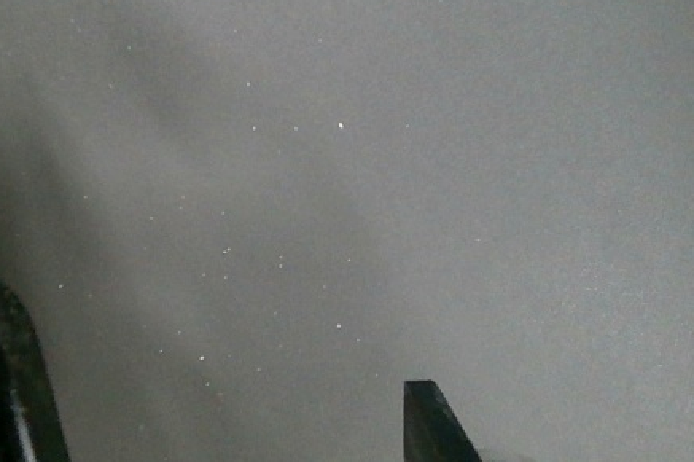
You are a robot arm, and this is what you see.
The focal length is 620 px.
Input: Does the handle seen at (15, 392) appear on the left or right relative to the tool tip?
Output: Left.
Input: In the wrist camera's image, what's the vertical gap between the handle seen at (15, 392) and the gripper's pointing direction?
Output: Up by 2.4 cm.
